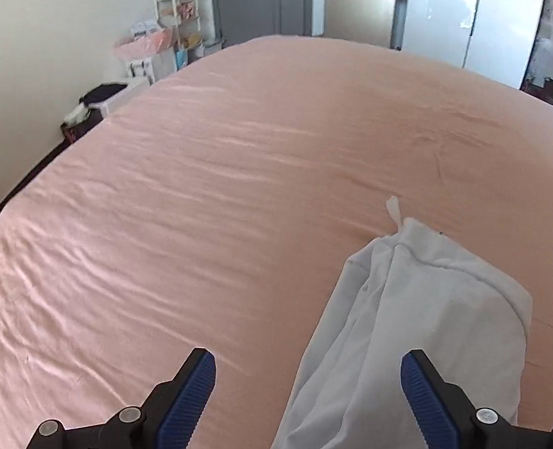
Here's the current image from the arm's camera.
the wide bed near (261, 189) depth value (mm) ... 380
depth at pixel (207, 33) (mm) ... 2294
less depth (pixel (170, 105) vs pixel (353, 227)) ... pixel (353, 227)
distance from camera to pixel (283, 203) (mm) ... 359
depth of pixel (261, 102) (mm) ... 576
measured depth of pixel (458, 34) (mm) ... 1355
